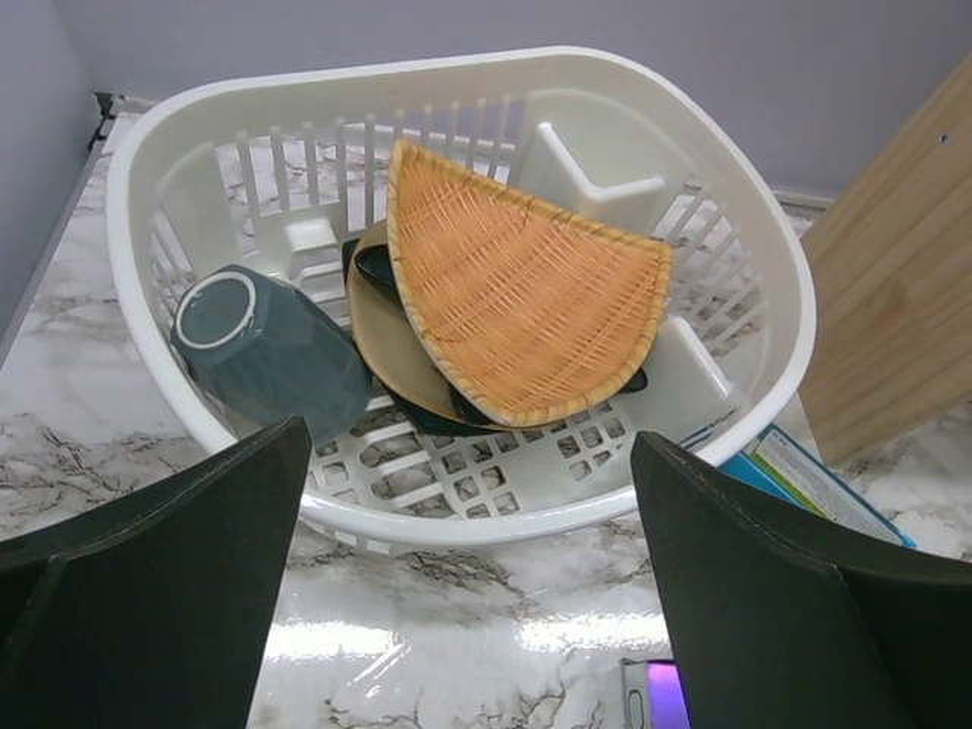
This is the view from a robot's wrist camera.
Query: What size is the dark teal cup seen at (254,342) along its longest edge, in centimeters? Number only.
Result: 12.6
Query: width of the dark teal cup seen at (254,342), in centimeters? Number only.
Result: 7.5
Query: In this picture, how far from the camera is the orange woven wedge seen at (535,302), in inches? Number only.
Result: 17.4
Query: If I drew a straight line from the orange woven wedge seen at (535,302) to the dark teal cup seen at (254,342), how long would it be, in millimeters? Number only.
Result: 211
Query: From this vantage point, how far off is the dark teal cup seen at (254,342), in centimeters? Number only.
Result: 30.4
